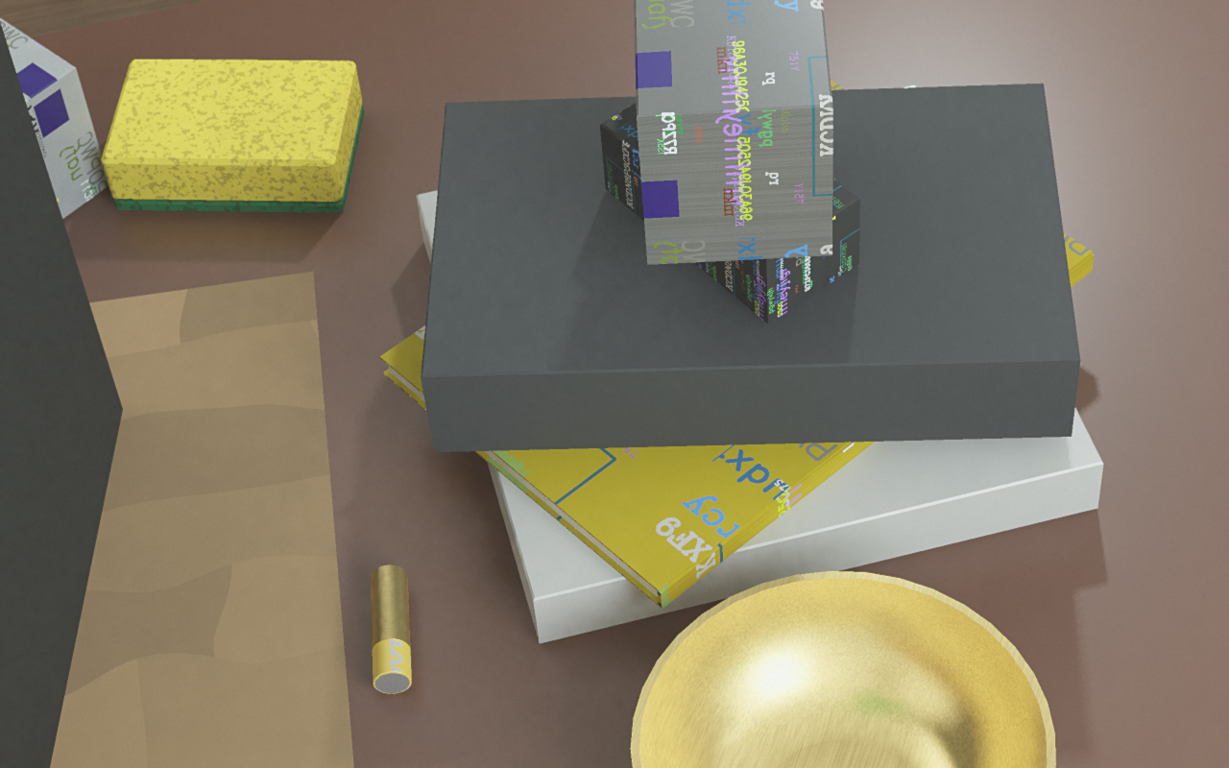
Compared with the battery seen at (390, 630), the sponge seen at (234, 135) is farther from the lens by 16 centimetres.
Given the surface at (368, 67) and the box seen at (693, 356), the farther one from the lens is the surface at (368, 67).
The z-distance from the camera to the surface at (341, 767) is 94 centimetres.
